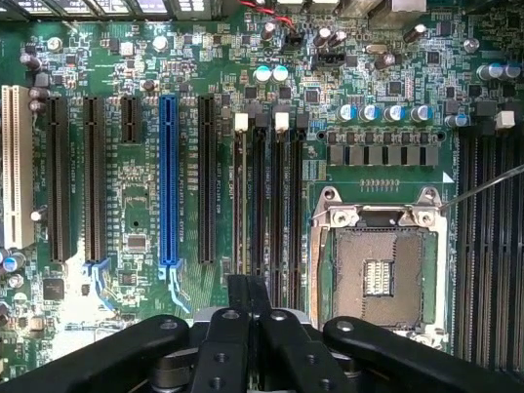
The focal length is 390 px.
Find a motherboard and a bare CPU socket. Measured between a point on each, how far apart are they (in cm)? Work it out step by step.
Motherboard: pixel (131, 58), depth ≈ 21.1 cm
Bare CPU socket: pixel (379, 267), depth ≈ 21.2 cm
Gap in the image plane ≈ 18.0 cm
Depth gap = 21.2 − 21.1 = 0.1 cm
Straight-line distance = √(gap in the image plane² + depth gap²) = √(18.0² + 0.1²) = 18.0 cm
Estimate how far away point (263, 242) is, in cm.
21.2
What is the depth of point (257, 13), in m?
0.210
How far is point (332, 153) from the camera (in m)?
0.208
